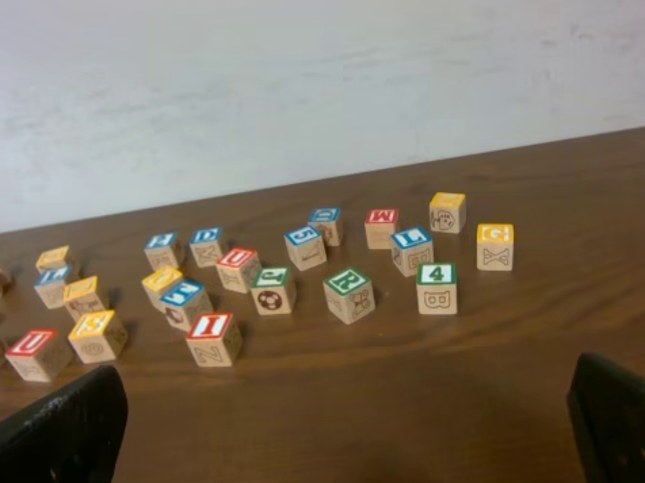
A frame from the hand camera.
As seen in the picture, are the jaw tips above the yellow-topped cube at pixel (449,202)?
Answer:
no
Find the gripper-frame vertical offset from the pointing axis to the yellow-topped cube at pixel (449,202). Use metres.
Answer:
0.077 metres down
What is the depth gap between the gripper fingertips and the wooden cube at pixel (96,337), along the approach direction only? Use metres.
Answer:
roughly 0.217 metres
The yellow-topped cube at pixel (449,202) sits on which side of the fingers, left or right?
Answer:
right
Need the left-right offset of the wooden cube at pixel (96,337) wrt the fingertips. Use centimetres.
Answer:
19.7 centimetres to the left
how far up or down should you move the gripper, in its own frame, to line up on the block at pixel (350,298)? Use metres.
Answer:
0.114 metres down
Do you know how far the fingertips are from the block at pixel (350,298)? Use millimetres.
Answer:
roughly 253 millimetres
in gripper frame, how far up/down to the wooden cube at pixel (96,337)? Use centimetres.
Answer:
14.7 centimetres down
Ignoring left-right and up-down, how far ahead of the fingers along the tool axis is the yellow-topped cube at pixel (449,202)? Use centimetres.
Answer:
roughly 35.2 centimetres
